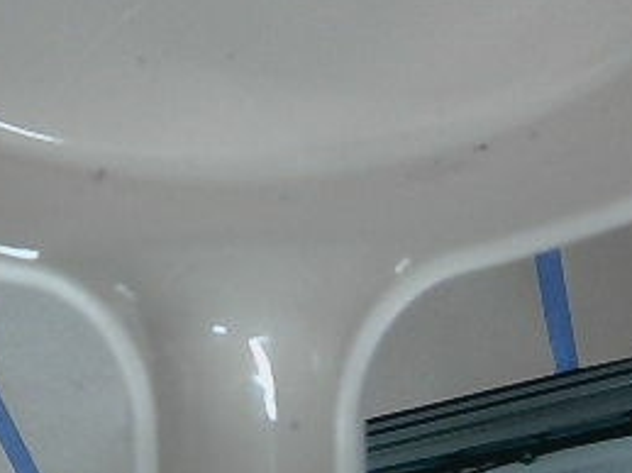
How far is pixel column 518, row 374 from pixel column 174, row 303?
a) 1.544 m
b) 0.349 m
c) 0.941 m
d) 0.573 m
b)
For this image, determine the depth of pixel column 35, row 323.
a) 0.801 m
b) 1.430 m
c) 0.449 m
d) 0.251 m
c)
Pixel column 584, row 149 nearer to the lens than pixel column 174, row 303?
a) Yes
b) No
b)
